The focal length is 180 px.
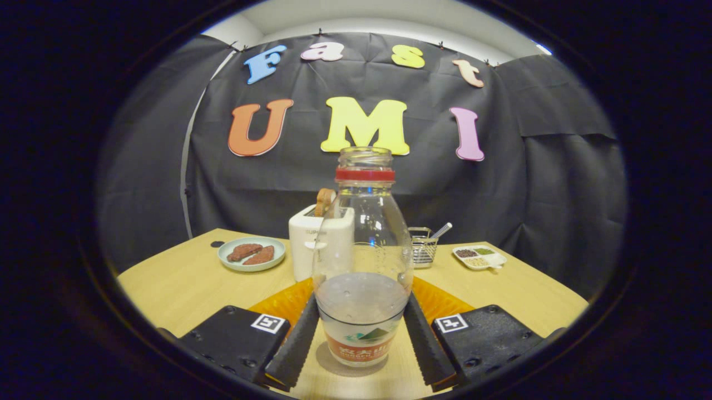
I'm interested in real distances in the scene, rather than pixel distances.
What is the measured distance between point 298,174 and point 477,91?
1.043m

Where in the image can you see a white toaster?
(317, 245)

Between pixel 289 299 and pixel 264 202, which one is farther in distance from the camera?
pixel 264 202

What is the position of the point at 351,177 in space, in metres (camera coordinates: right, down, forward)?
(-0.004, -0.017, 0.088)

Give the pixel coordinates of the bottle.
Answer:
(362, 261)

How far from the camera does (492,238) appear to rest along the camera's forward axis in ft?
2.348

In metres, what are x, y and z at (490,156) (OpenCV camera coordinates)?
(0.606, -0.269, 0.667)

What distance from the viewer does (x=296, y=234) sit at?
0.290 meters

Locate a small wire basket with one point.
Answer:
(421, 248)

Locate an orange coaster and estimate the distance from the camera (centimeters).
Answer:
[283,303], 8.8 centimeters

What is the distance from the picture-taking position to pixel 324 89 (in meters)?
0.618

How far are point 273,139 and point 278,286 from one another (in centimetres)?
61.7

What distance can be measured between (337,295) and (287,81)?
0.951m

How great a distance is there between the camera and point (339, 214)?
0.092 metres

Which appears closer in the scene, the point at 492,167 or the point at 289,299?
the point at 289,299

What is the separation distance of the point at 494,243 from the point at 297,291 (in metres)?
0.953

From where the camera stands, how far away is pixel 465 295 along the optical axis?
0.277 meters

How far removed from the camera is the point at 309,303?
0.094 meters

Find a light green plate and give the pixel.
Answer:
[251,254]

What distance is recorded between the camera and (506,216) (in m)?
0.703

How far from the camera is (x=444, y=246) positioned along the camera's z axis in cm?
56.3

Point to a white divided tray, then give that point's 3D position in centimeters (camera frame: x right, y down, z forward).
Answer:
[479,257], at (35.3, 17.2, 44.0)

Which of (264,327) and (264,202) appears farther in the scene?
(264,202)
